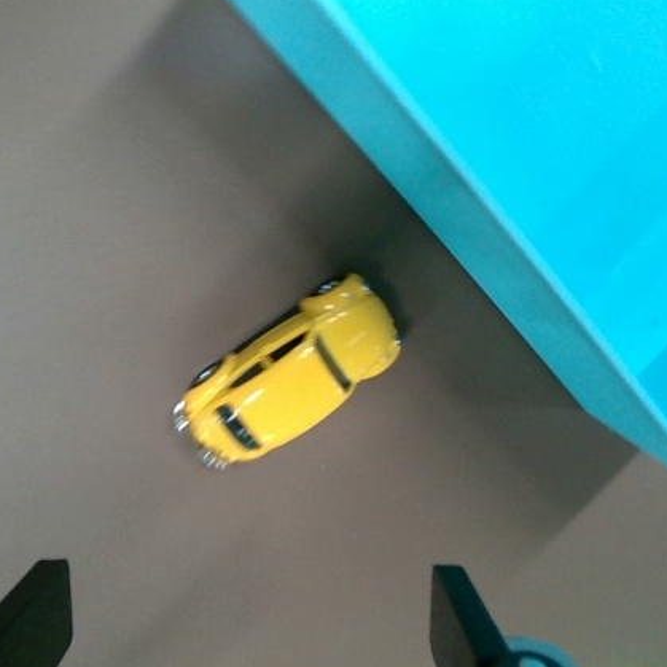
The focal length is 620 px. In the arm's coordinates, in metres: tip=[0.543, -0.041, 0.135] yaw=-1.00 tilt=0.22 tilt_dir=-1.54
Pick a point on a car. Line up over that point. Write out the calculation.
Car: at (255, 398)
Where the gripper would land: (220, 429)
Offset right in the picture ≈ 0.015 m
Offset up in the picture ≈ 0.014 m
Picture right, in the arm's axes = (cos(yaw), sin(yaw)) = (cos(-1.00), sin(-1.00)) = (0.540, -0.841)
Picture up, in the arm's axes = (-sin(yaw), cos(yaw)) = (0.841, 0.540)
Move = offset right · picture right + offset up · picture up = 0.015 · (0.540, -0.841) + 0.014 · (0.841, 0.540) = (0.020, -0.005) m
Goal = tip + move = (0.543, -0.041) + (0.020, -0.005) = (0.563, -0.046) m
Distance to move = √(0.020² + (-0.005)²) = 0.021 m
Lined up to begin with (within 0.02 m)? 0.021 ≥ 0.02, so no
